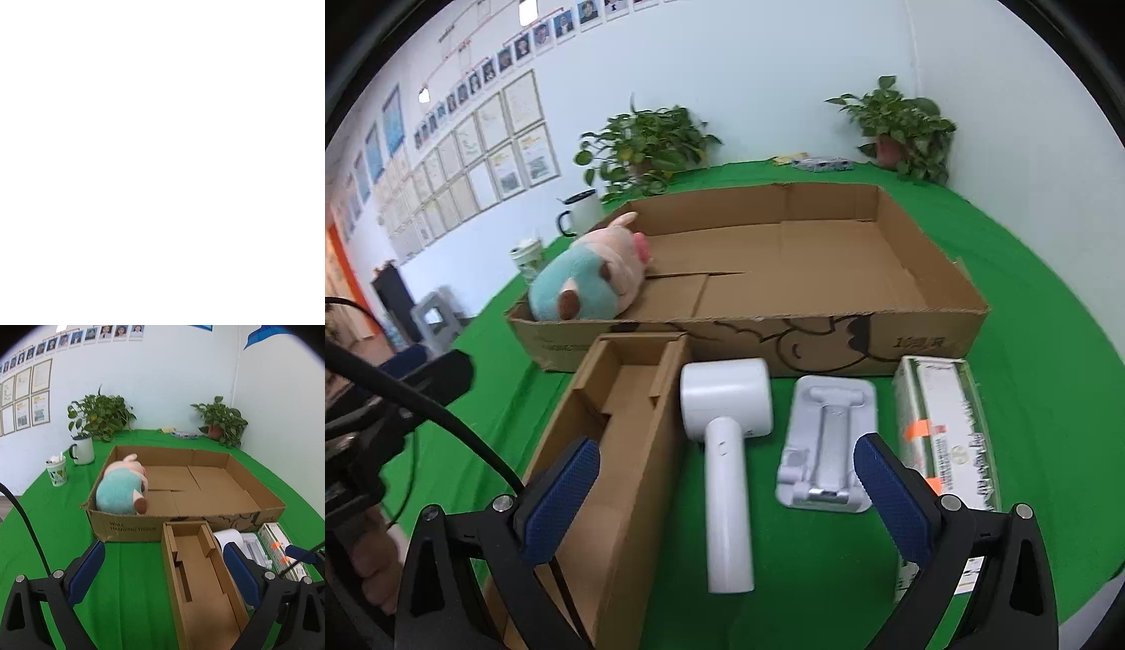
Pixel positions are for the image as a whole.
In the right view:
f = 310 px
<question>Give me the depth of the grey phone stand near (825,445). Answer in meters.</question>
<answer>It's 0.202m away.</answer>
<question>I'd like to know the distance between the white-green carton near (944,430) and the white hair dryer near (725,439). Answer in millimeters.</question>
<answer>I get 159mm.</answer>
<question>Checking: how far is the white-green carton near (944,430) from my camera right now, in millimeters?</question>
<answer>The camera is 173mm from the white-green carton near (944,430).</answer>
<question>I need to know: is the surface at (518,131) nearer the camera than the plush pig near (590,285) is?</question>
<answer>Nope</answer>
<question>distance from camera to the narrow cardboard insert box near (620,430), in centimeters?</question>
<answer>Roughly 22.6cm.</answer>
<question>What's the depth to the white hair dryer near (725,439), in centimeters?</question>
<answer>I'd say 20.0cm.</answer>
